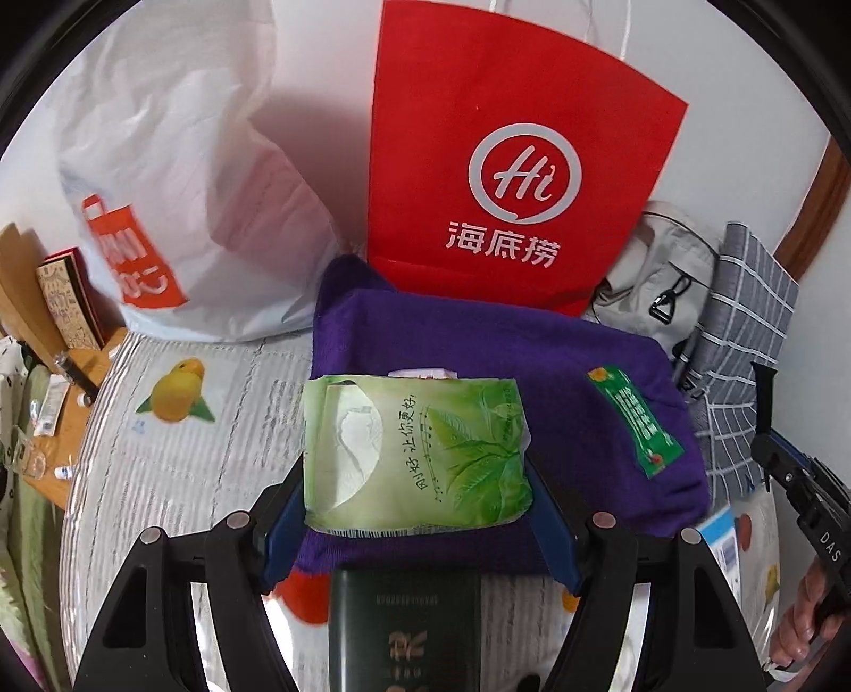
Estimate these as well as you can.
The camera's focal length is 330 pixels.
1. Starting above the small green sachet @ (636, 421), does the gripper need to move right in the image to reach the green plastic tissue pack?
no
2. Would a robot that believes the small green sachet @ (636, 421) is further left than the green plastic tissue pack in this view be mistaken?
yes
